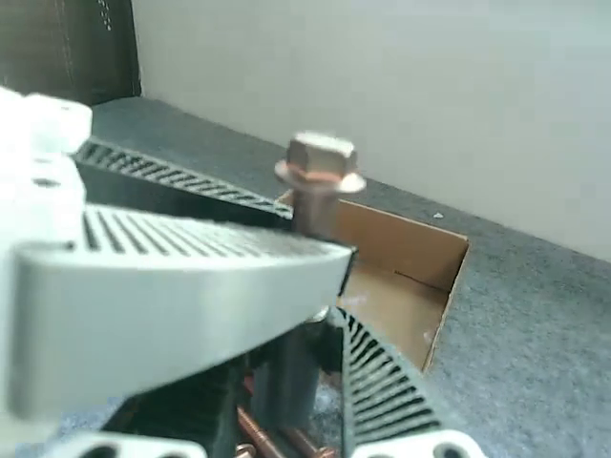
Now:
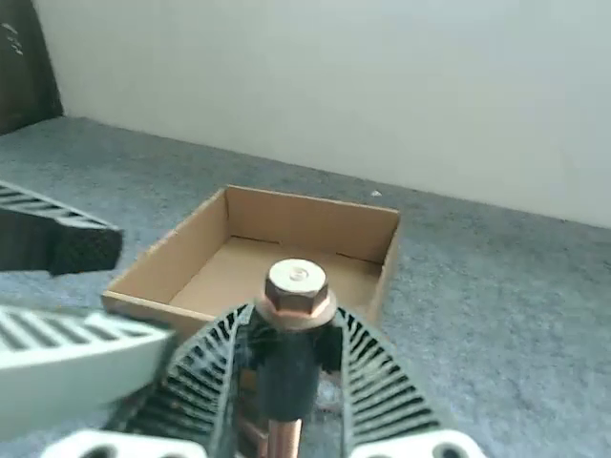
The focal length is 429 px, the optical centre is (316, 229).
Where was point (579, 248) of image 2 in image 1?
out of view
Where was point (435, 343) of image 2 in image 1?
[493, 383]
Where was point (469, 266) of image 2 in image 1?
[532, 307]
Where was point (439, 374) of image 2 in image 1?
[495, 417]
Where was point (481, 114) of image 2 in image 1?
[565, 151]
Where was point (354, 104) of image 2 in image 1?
[430, 122]
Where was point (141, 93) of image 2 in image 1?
[217, 84]
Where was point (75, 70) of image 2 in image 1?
[158, 52]
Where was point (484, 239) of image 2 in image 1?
[550, 281]
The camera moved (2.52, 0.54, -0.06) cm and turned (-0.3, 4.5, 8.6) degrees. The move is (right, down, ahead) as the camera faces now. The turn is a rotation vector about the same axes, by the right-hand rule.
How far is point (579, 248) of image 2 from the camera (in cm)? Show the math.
Match in image 1: out of view, so can't triangulate
Depth ~ 38.0 cm
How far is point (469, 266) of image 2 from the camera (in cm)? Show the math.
Match in image 1: (532, 307)
Lens distortion: small
Without the rotation = (532, 307) rotated by (0.3, -4.5, -8.6) degrees = (500, 272)
Shift in x = 500 - 469 = 31 px
Pixels from centre = 500 - 316 = 184 px
Depth = (focal length * move right - pixels from centre * move ahead) / shift = (429 * 2.52 - 184 * (-0.06)) / 31 = (1081.08 - (-11.04)) / 31 = 1092.12 / 31 = 35.2 cm
